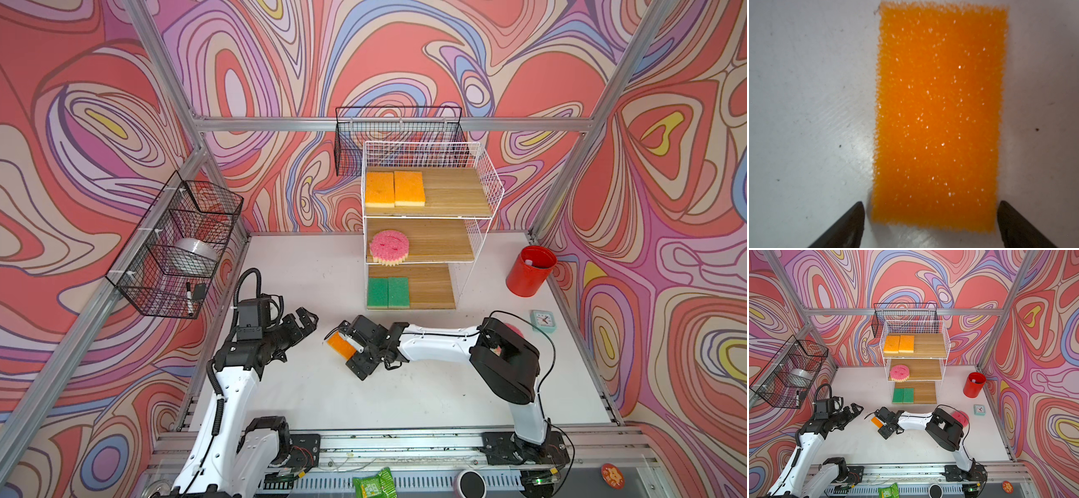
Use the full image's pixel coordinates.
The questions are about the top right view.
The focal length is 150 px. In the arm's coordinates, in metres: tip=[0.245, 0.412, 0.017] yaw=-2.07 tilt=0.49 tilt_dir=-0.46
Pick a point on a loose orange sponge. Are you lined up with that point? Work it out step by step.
Loose orange sponge: at (936, 117)
Spot straight below the gripper: (931, 205)
Error right in the picture ~ 0.004 m
Error up in the picture ~ 0.056 m
Picture right, in the arm's axes = (cos(yaw), sin(yaw)) = (cos(-2.07), sin(-2.07)) = (-0.479, -0.878)
Picture up, in the arm's axes = (-sin(yaw), cos(yaw)) = (0.878, -0.479)
Move = error right * picture right + error up * picture up = 0.004 * (-0.479, -0.878) + 0.056 * (0.878, -0.479) = (0.047, -0.030) m
New position = tip + move = (0.245, 0.412) + (0.047, -0.030) = (0.292, 0.382) m
Length of the move = sqrt(0.047**2 + (-0.030)**2) = 0.056 m
Lined up (within 0.02 m)? 0.056 >= 0.02, so no
